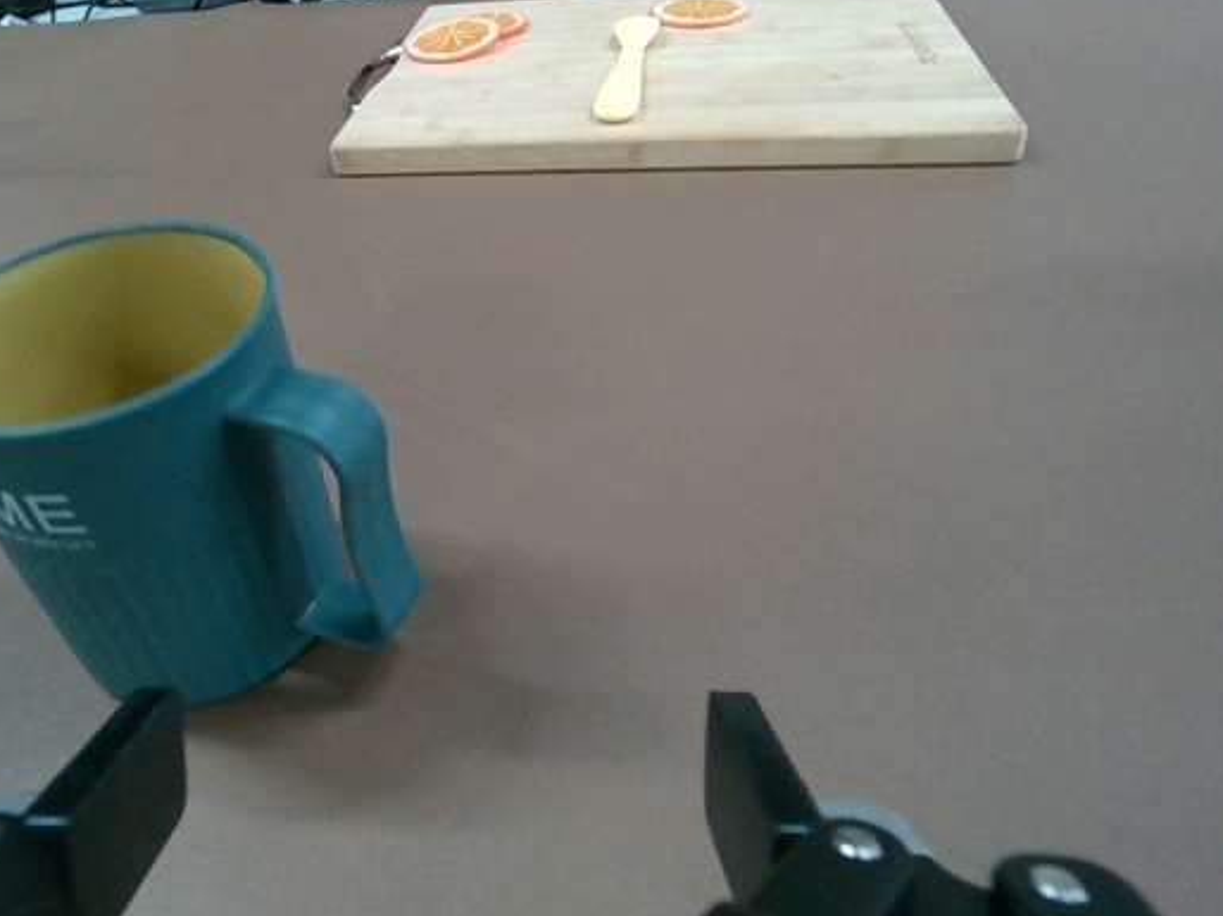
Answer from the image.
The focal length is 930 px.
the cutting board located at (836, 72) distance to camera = 48.2 centimeters.
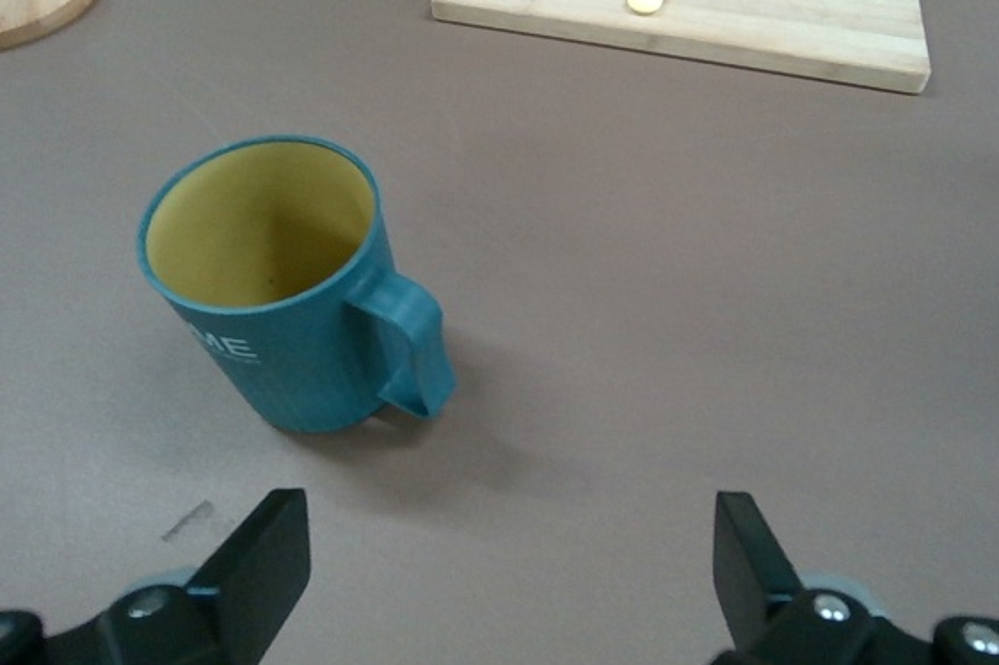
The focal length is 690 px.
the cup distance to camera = 29.0 centimeters.
